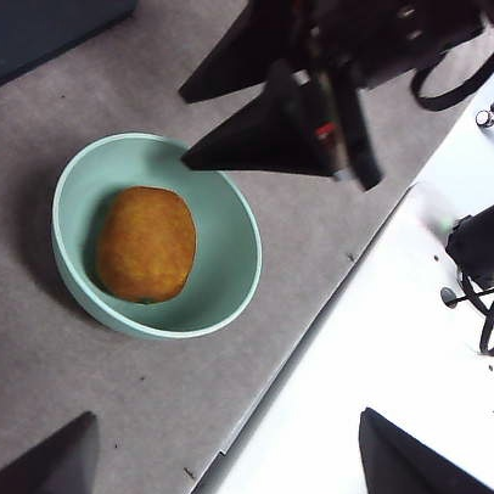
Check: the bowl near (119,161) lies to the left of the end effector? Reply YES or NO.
YES
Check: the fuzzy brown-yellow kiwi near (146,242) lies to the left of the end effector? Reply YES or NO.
YES
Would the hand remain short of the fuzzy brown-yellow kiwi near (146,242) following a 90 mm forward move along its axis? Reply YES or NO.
YES
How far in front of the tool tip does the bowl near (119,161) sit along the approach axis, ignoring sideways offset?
22 cm
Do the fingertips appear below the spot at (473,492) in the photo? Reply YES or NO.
NO
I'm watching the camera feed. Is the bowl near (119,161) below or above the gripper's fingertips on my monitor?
above
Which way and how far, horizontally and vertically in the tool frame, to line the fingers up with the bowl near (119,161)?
7 cm to the left and 3 cm up
